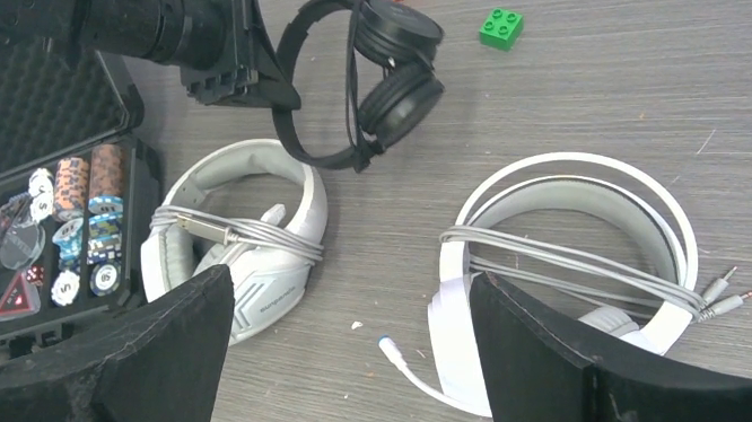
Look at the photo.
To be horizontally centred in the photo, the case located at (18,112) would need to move right.
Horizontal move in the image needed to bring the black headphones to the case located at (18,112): left.
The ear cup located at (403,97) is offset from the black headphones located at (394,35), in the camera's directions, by 1 cm right, 4 cm down and 1 cm forward.
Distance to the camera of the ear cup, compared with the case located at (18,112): closer.
